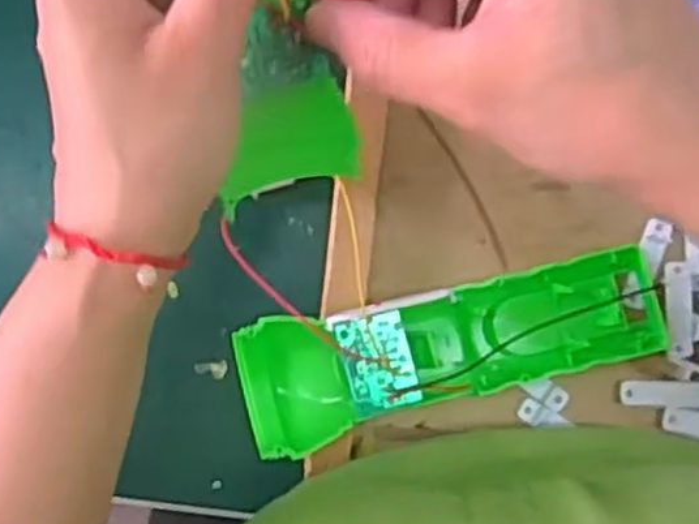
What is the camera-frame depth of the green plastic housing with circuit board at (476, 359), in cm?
35.4
